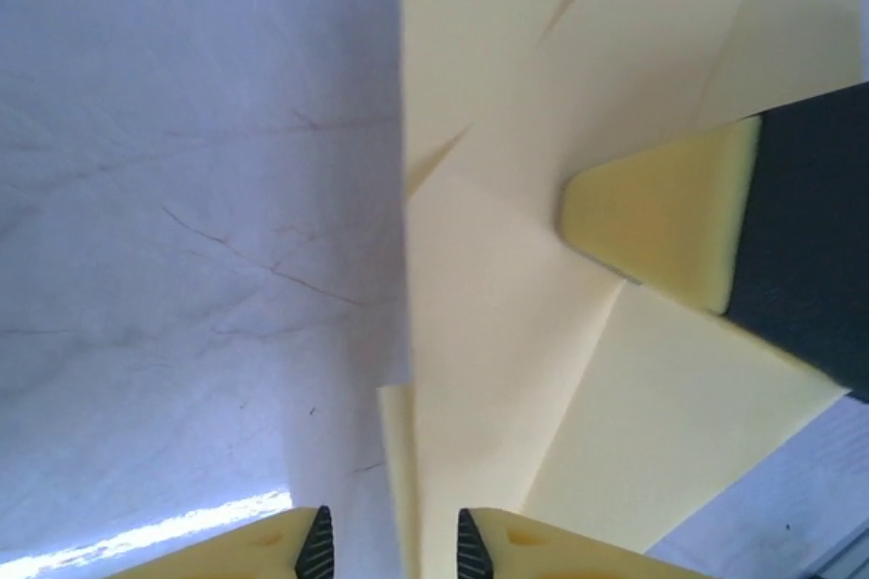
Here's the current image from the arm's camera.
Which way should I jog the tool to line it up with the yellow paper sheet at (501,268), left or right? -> Right
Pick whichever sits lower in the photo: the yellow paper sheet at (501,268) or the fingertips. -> The fingertips
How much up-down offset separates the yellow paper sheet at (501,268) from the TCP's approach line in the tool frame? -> Up 22 millimeters
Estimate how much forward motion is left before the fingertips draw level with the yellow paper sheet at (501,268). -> 63 millimeters
